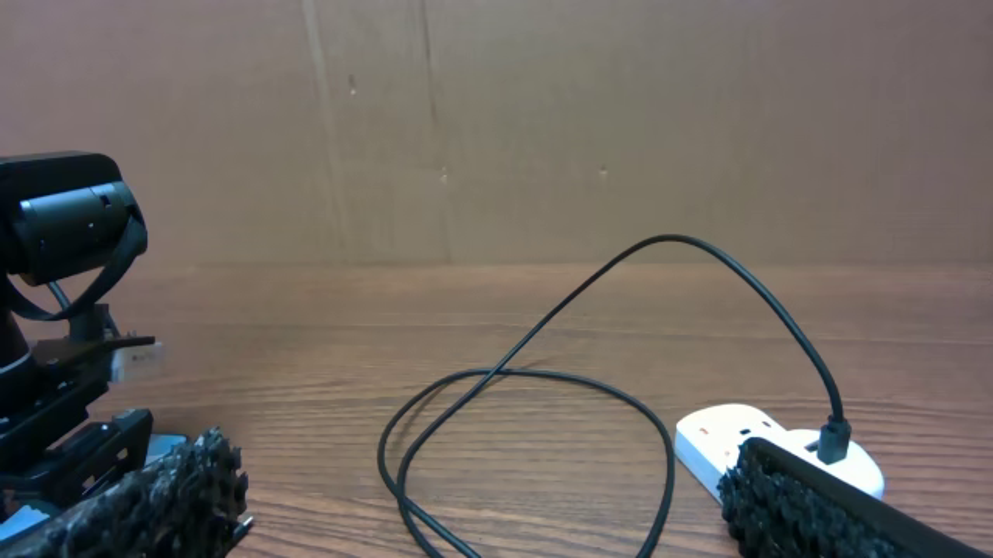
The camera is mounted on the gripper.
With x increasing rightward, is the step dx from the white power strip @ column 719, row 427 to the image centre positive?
no
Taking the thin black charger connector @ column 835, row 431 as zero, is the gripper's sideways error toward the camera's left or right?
left
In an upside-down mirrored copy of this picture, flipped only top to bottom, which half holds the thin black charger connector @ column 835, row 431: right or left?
right
